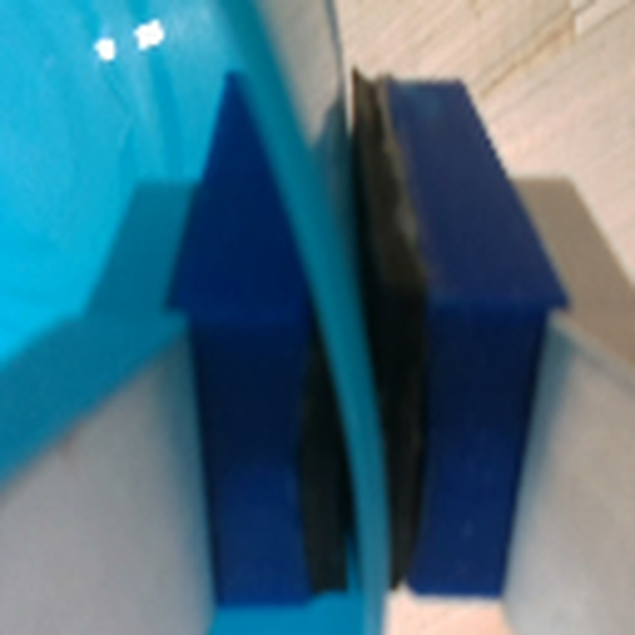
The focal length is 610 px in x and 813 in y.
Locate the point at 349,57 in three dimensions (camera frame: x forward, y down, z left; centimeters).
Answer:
(22.6, -7.2, -1.2)

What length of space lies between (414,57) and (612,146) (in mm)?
85

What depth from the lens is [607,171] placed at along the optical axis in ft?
0.81

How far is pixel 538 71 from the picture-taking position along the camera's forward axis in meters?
0.23

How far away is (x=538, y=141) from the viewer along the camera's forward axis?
241 millimetres

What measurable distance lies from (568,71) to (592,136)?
0.02 metres

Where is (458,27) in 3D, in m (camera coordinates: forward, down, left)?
(0.227, -0.080, -0.052)

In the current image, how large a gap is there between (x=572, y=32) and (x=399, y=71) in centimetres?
6.5

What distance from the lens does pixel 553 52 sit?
0.23 metres

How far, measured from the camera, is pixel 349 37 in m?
0.23

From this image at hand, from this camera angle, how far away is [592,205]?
0.25 metres

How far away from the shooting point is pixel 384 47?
227mm

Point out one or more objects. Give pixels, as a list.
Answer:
- blue wall [334, 324]

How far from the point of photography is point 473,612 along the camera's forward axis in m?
0.31
